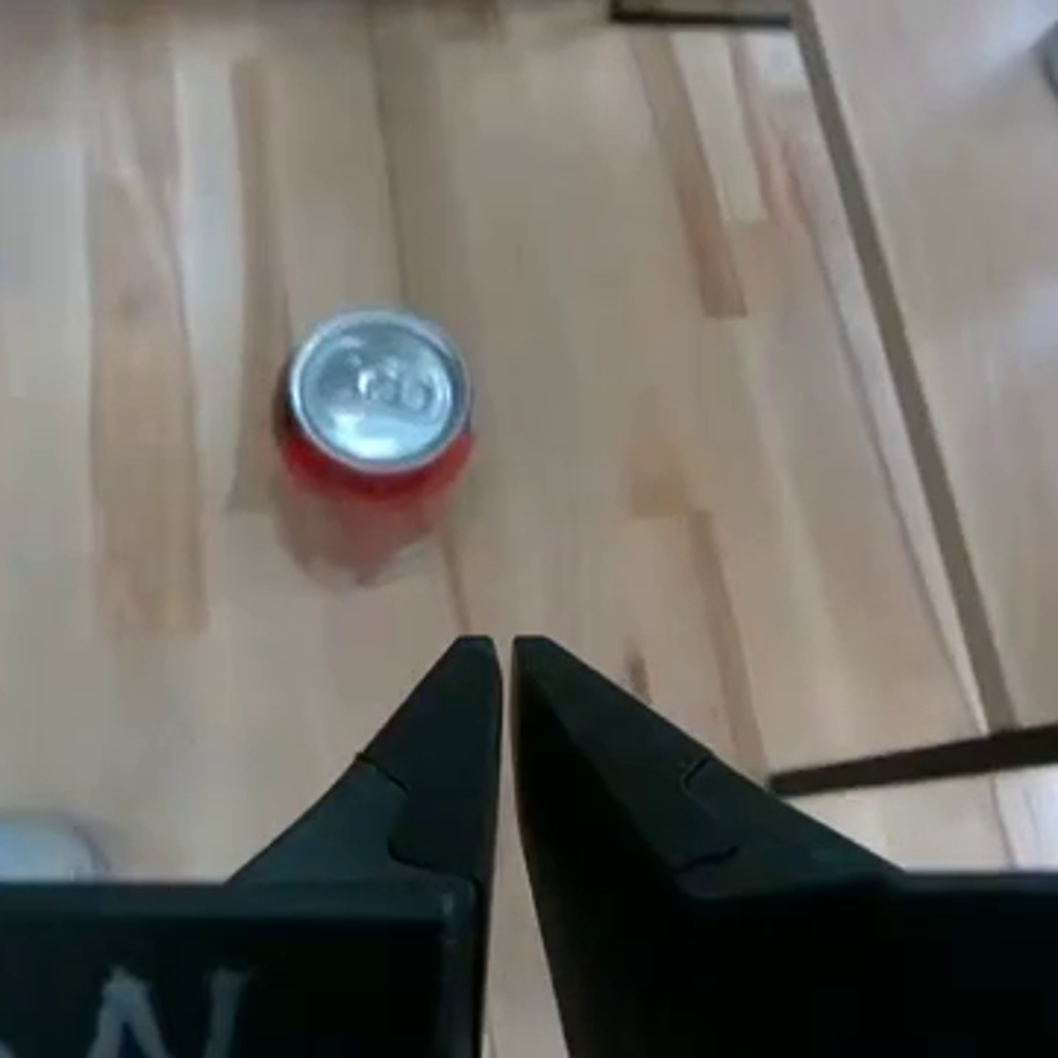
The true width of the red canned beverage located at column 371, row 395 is 5.7 centimeters.
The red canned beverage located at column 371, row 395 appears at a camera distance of 28.5 centimeters.
